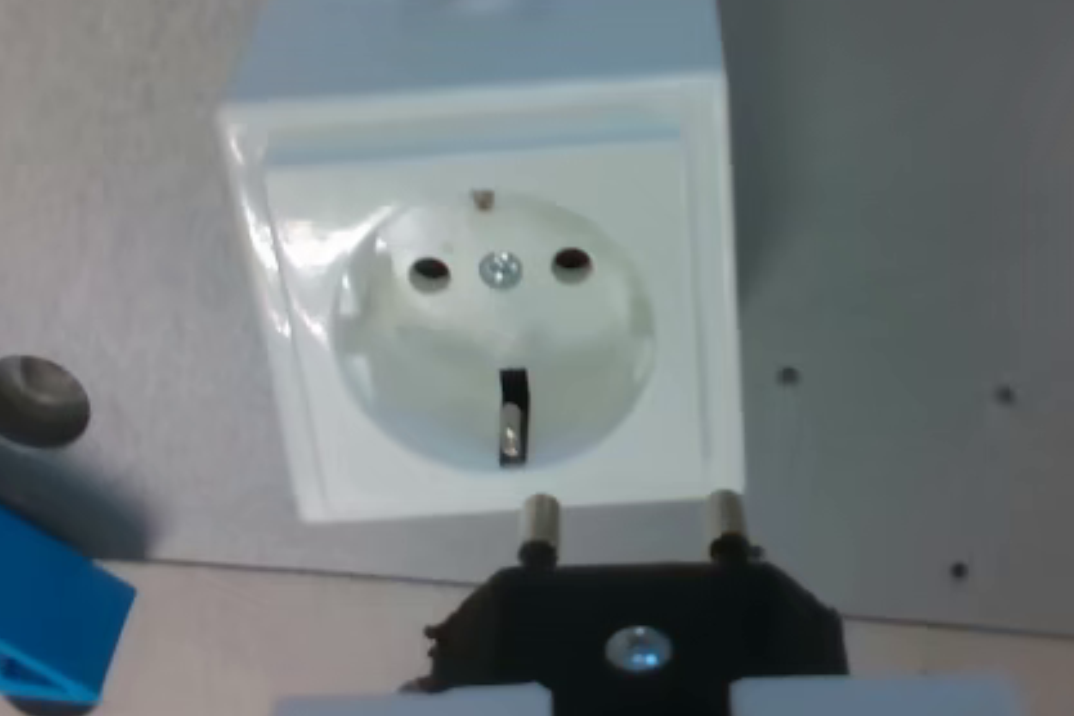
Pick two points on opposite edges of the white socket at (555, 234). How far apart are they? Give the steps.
Actual span ≈ 5.9 cm
Endpoints: (251, 254), (729, 223)
Span in pixels = √((729 − 251)² + (254 − 223)²) = 479 px
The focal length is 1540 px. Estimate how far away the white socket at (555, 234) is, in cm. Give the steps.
Depth = focal length × actual span ÷ span in pixels = 1540 × 5.9 ÷ 479 = 19.0 cm
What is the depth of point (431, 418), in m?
0.206
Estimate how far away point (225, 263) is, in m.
0.247
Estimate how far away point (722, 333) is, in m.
0.196
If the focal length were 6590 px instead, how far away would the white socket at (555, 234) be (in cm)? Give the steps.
Depth = focal length × actual span ÷ span in pixels = 6590 × 5.9 ÷ 479 = 81.2 cm
